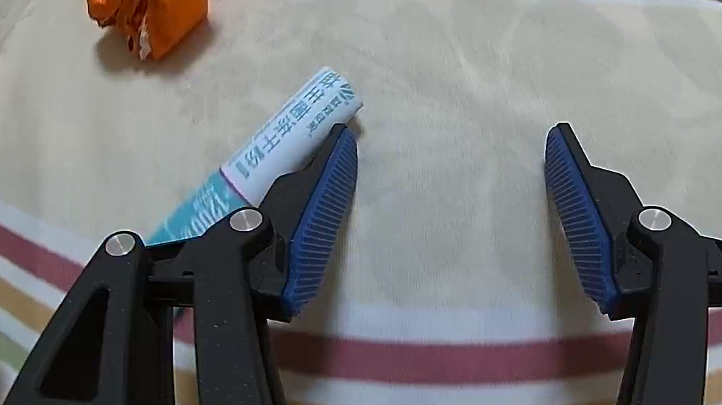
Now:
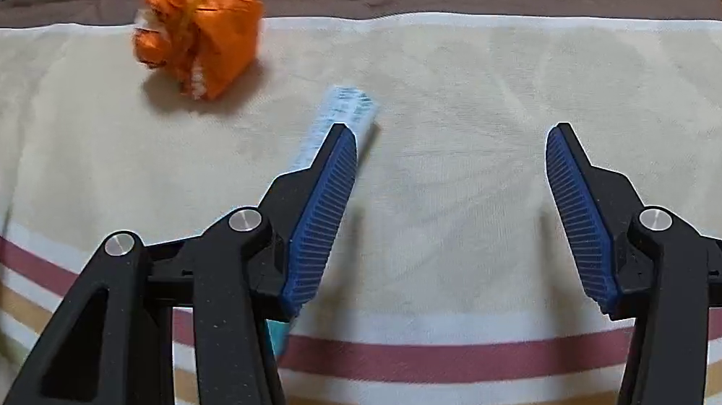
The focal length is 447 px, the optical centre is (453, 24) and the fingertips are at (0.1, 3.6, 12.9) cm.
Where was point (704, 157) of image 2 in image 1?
[688, 144]
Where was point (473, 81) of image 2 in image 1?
[429, 48]
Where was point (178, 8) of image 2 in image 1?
out of view
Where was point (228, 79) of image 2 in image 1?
[174, 37]
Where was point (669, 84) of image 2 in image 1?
[652, 64]
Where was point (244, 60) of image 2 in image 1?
[193, 18]
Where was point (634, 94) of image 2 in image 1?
[613, 72]
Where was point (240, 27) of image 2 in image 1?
out of view
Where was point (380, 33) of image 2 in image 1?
out of view
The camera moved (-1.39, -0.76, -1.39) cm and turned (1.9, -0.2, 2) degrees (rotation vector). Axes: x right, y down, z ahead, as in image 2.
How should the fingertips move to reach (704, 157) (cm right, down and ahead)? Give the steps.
In image 1: (688, 144)
Lens distortion: too large to triangulate
Depth by eye ~ 14.0 cm
Right of the camera ~ 9.2 cm
Down from the camera ~ 4.9 cm
From the fingertips = (right, down, depth) - fingertips = (9.2, 4.9, 14.0) - (0.1, 3.6, 12.9) = (9.1, 1.3, 1.1) cm
Would closing now pinch that exact spot? no
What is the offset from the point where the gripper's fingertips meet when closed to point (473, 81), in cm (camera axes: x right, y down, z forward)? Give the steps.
In image 1: (429, 48)
Lens distortion: small
Corrected for the turn = (429, 48) rotated by (-1.9, 0.2, -2) degrees = (432, 64)
Parallax in x = 432 - 473 = -41 px
Pixels from centre = 432 - 453 = -21 px
Depth = (focal length * move right - pixels from centre * move ahead) / parallax = (447 * (-1.39) - (-21) * (-1.39)) / (-41) = (-621.33 - 29.19) / (-41) = -650.52 / (-41) = 15.9 cm
Right of the camera = (x - centre x) * depth / focal length = (473 - 453) * 15.9 / 447 = 0.7 cm
Down from the camera = (y - centre y) * depth / focal length = (81 - 24) * 15.9 / 447 = 2.0 cm
From the fingertips = (right, down, depth) - fingertips = (0.7, 2.0, 15.9) - (0.1, 3.6, 12.9) = (0.6, -1.6, 3.0) cm
Would closing now pinch that exact spot? no
